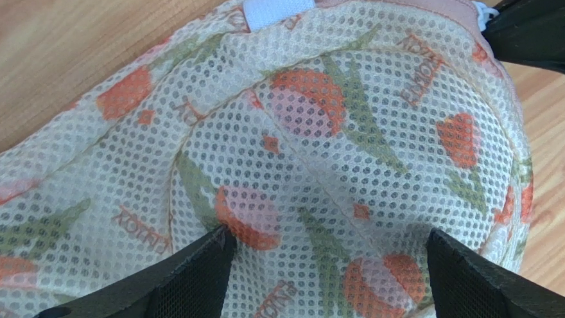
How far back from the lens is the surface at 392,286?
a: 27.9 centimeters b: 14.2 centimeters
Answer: b: 14.2 centimeters
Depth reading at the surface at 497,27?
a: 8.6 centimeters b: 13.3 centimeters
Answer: b: 13.3 centimeters
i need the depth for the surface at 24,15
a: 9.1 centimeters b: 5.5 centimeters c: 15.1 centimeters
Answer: c: 15.1 centimeters
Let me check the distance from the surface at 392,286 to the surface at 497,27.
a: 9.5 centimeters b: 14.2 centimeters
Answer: a: 9.5 centimeters
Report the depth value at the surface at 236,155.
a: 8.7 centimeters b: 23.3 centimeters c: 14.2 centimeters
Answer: c: 14.2 centimeters
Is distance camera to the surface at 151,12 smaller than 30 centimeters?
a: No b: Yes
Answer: b: Yes
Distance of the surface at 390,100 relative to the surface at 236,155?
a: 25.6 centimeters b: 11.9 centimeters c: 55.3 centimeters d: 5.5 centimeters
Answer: d: 5.5 centimeters
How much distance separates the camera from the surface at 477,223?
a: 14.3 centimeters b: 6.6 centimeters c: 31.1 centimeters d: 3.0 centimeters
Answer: a: 14.3 centimeters
